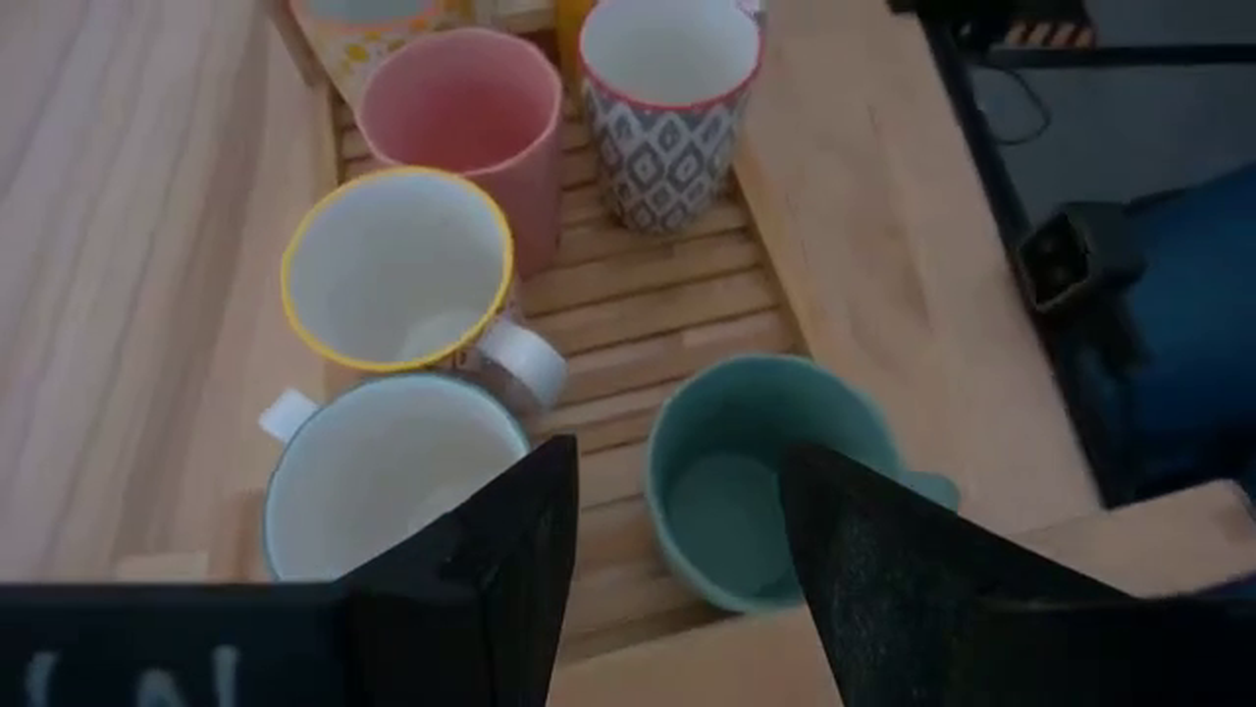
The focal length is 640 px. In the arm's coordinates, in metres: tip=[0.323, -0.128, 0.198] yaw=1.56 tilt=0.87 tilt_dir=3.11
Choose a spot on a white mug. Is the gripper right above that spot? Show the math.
White mug: at (395, 452)
Going straight down, the gripper lands at: (642, 624)
Offset right in the image ≈ -0.088 m
Offset up in the image ≈ 0.042 m
Image right, in the arm's axes = (cos(yaw), sin(yaw)) = (cos(1.56), sin(1.56)) = (0.011, 1.000)
Image up, in the arm's axes = (-sin(yaw), cos(yaw)) = (-1.000, 0.011)
Move = offset right × image right + offset up × image up = -0.088 × (0.011, 1.000) + 0.042 × (-1.000, 0.011) = (-0.043, -0.088) m
New position = tip + move = (0.323, -0.128) + (-0.043, -0.088) = (0.280, -0.216) m
Length of the move = √((-0.043)² + (-0.088)²) = 0.098 m
Lined up (within 0.02 m)? 0.098 ≥ 0.02, so no
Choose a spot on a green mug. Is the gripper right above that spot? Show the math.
Green mug: at (760, 403)
Going straight down, the gripper lands at: (642, 624)
Offset right in the image ≈ 0.045 m
Offset up in the image ≈ 0.074 m
Image right, in the arm's axes = (cos(yaw), sin(yaw)) = (cos(1.56), sin(1.56)) = (0.011, 1.000)
Image up, in the arm's axes = (-sin(yaw), cos(yaw)) = (-1.000, 0.011)
Move = offset right × image right + offset up × image up = 0.045 × (0.011, 1.000) + 0.074 × (-1.000, 0.011) = (-0.074, 0.046) m
New position = tip + move = (0.323, -0.128) + (-0.074, 0.046) = (0.249, -0.082) m
Length of the move = √((-0.074)² + 0.046²) = 0.087 m
Lined up (within 0.02 m)? 0.087 ≥ 0.02, so no
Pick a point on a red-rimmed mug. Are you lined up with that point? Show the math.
Red-rimmed mug: at (670, 52)
Going straight down, the gripper lands at: (642, 624)
Offset right in the image ≈ 0.008 m
Offset up in the image ≈ 0.232 m
Image right, in the arm's axes = (cos(yaw), sin(yaw)) = (cos(1.56), sin(1.56)) = (0.011, 1.000)
Image up, in the arm's axes = (-sin(yaw), cos(yaw)) = (-1.000, 0.011)
Move = offset right × image right + offset up × image up = 0.008 × (0.011, 1.000) + 0.232 × (-1.000, 0.011) = (-0.232, 0.011) m
New position = tip + move = (0.323, -0.128) + (-0.232, 0.011) = (0.091, -0.117) m
Length of the move = √((-0.232)² + 0.011²) = 0.232 m
Lined up (within 0.02 m)? 0.232 ≥ 0.02, so no
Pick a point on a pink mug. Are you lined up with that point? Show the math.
Pink mug: at (460, 110)
Going straight down, the gripper lands at: (642, 624)
Offset right in the image ≈ -0.096 m
Offset up in the image ≈ 0.233 m
Image right, in the arm's axes = (cos(yaw), sin(yaw)) = (cos(1.56), sin(1.56)) = (0.011, 1.000)
Image up, in the arm's axes = (-sin(yaw), cos(yaw)) = (-1.000, 0.011)
Move = offset right × image right + offset up × image up = -0.096 × (0.011, 1.000) + 0.233 × (-1.000, 0.011) = (-0.234, -0.093) m
New position = tip + move = (0.323, -0.128) + (-0.234, -0.093) = (0.089, -0.221) m
Length of the move = √((-0.234)² + (-0.093)²) = 0.252 m
Lined up (within 0.02 m)? 0.252 ≥ 0.02, so no
